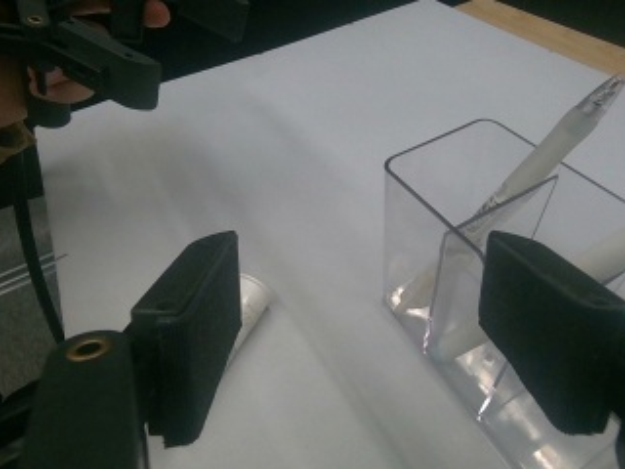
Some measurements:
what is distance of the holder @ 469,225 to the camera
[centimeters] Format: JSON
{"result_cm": 16.2}
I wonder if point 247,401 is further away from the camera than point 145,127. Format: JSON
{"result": false}
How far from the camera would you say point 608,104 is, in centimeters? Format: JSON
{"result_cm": 15.2}
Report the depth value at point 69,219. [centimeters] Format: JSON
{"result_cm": 32.8}
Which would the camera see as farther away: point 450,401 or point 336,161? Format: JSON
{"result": "point 336,161"}
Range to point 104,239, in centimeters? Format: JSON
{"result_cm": 31.0}
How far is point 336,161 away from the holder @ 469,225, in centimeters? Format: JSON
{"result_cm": 19.8}
